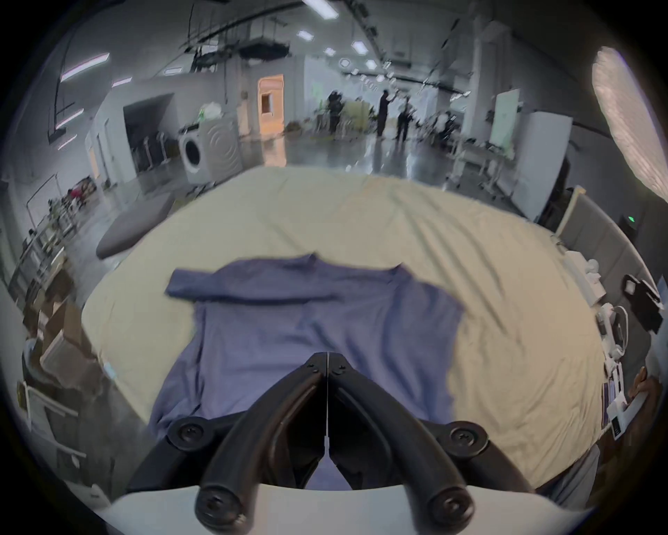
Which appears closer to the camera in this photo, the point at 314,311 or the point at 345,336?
the point at 345,336

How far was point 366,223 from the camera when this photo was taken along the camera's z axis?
528 millimetres

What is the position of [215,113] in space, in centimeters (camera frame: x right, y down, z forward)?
(-140.9, -183.8, 157.3)

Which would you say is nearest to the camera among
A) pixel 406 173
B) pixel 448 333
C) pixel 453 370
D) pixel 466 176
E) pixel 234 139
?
pixel 453 370

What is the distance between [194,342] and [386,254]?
1.386 ft

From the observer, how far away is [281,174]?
832mm

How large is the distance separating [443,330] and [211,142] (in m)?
2.598

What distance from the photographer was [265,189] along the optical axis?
0.694 meters

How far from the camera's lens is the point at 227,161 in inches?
79.87

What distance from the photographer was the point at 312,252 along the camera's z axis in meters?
0.428

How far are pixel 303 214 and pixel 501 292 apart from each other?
1.863ft

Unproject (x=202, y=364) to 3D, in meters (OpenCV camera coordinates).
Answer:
(-0.203, 0.149, 0.238)

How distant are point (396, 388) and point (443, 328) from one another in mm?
140

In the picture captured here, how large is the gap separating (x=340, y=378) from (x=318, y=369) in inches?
0.53

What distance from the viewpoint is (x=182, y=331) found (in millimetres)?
275

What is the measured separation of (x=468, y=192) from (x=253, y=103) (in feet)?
23.376

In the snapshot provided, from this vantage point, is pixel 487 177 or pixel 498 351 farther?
pixel 487 177

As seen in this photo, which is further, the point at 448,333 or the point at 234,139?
the point at 234,139

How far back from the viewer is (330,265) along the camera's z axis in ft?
1.313

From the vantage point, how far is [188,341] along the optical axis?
26.4 centimetres

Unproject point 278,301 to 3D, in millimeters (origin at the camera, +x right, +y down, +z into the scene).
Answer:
(-96, 58, 333)

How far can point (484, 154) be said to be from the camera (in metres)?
2.216

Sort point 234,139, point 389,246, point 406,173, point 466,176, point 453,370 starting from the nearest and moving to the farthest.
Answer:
point 453,370 → point 389,246 → point 234,139 → point 406,173 → point 466,176
